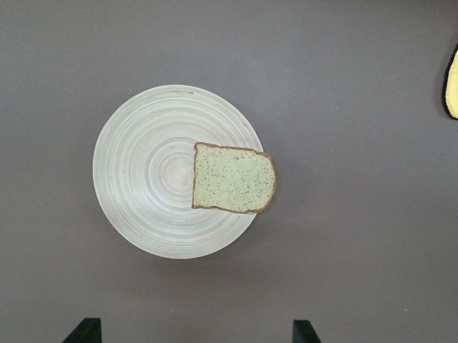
[request] Which way, right or left, should the plate at column 143, row 167 be shifted to be centred horizontally in the image?
[reply] Right.
[request] Compared to the plate at column 143, row 167, is the bread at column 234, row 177 more to the left or to the right in this photo?
[reply] Right.
[request] Do you think the bread is narrow enough for the gripper fingers if they open to 100 millimetres?
[reply] No.
